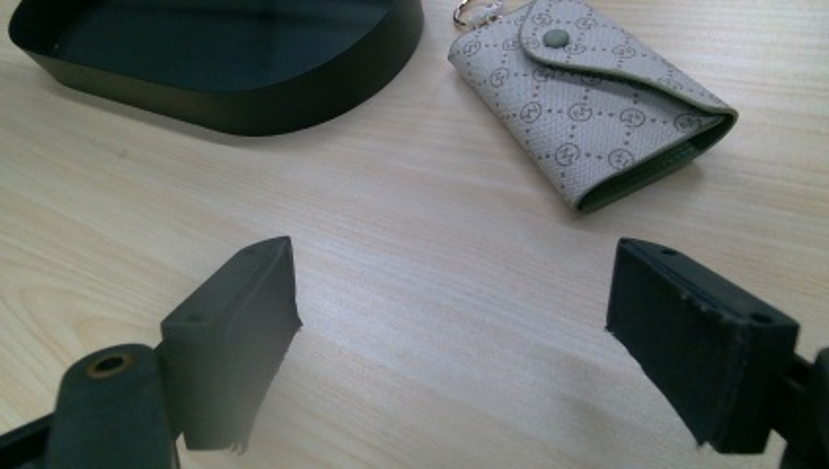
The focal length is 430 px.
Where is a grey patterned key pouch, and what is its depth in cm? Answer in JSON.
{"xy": [610, 118], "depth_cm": 15.3}
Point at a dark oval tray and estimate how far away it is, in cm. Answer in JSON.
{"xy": [249, 67], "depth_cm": 24.6}
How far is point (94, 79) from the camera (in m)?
0.241
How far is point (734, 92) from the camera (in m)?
0.174
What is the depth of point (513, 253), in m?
0.156
